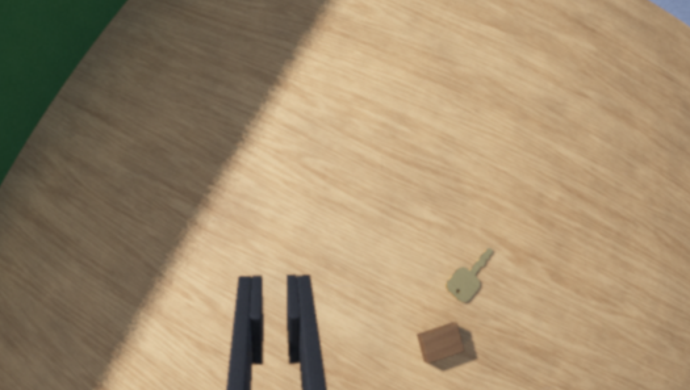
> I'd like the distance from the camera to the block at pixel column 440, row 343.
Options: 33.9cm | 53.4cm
33.9cm
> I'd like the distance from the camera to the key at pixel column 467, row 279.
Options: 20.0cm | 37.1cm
37.1cm
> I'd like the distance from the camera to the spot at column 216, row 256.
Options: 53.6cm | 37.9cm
37.9cm
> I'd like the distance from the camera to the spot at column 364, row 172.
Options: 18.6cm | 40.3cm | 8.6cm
40.3cm
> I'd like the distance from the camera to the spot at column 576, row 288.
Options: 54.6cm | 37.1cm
37.1cm
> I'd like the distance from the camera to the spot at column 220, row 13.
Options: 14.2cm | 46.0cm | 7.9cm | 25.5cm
46.0cm
